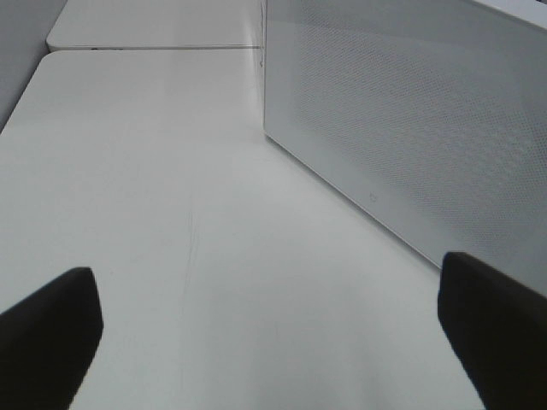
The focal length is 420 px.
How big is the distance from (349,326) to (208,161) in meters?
0.259

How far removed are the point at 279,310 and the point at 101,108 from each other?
387mm

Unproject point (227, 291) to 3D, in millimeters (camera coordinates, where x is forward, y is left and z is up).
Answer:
(409, 43, -102)

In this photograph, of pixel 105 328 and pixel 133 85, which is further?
pixel 133 85

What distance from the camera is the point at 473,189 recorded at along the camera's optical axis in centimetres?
33.8

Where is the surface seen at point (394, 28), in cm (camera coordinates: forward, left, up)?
(32.2, -9.3, 12.0)

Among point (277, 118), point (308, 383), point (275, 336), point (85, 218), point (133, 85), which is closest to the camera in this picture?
point (308, 383)

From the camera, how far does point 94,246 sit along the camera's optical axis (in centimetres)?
44.1

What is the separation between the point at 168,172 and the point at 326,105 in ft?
0.692

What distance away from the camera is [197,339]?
37.8 cm

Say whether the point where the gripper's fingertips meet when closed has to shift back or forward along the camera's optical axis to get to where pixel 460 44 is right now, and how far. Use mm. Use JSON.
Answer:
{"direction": "forward", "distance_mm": 168}

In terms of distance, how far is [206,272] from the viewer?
42.3 cm

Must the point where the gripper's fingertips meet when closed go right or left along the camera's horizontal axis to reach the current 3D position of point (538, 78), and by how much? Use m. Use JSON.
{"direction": "right", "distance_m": 0.163}

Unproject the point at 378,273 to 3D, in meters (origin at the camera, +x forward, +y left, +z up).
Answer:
(0.425, -0.107, -0.088)

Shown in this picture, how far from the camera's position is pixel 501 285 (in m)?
0.097

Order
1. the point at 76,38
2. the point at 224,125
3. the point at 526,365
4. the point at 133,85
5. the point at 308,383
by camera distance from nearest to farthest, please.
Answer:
the point at 526,365
the point at 308,383
the point at 224,125
the point at 133,85
the point at 76,38

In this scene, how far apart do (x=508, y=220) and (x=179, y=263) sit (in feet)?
0.979

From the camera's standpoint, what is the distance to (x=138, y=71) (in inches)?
25.68

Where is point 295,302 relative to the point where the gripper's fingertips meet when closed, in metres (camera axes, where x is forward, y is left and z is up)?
(0.282, -0.022, -0.079)

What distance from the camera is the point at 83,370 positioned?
4.37 inches

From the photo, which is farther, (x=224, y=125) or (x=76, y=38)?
(x=76, y=38)

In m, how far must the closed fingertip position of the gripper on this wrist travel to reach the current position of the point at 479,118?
0.249

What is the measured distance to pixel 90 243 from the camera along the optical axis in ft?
1.457

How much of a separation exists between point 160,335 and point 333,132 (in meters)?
0.256

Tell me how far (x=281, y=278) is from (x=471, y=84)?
9.51 inches

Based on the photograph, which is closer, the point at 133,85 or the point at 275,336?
the point at 275,336

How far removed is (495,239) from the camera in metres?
0.345
